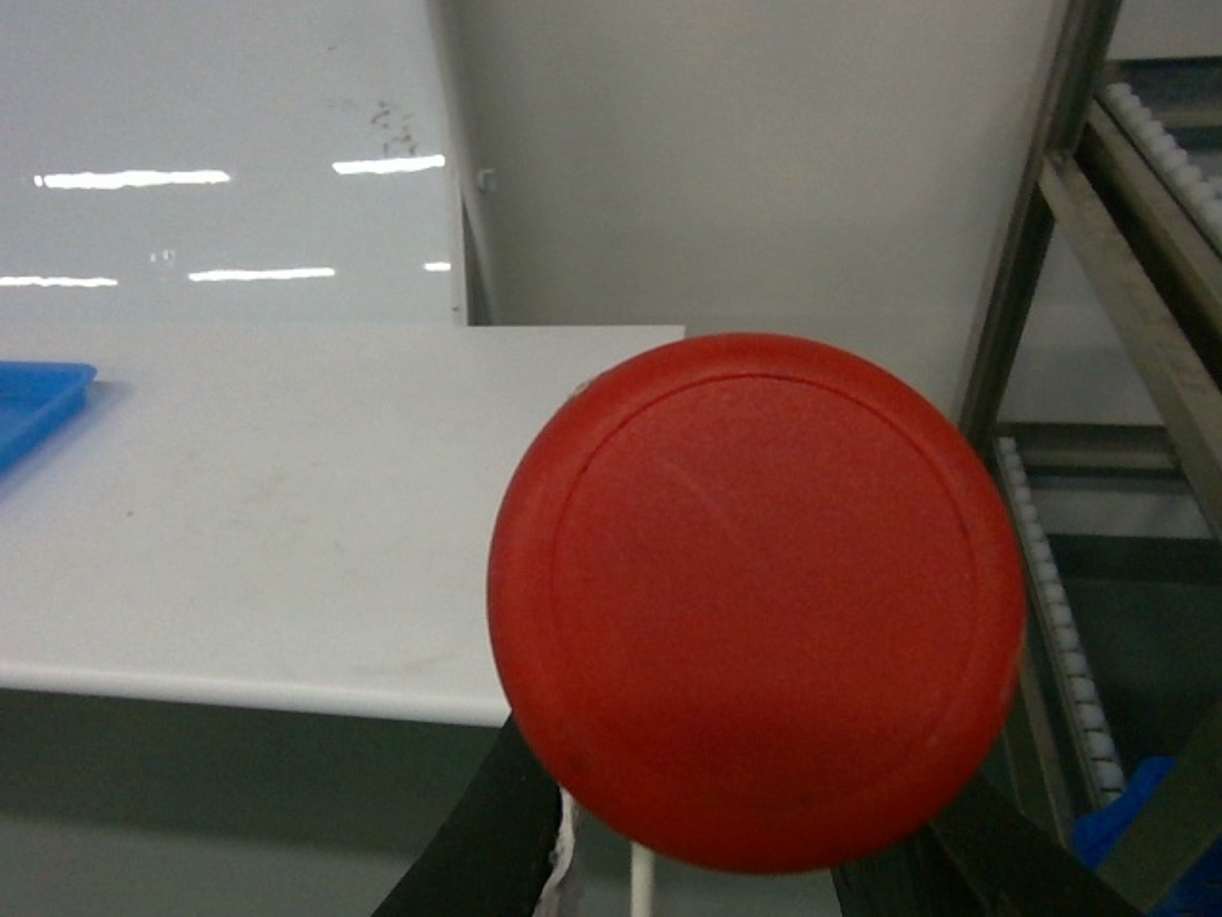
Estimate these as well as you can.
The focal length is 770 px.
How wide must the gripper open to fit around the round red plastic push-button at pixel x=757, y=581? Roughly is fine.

roughly 4 cm

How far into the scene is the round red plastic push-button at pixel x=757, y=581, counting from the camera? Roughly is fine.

roughly 6 cm

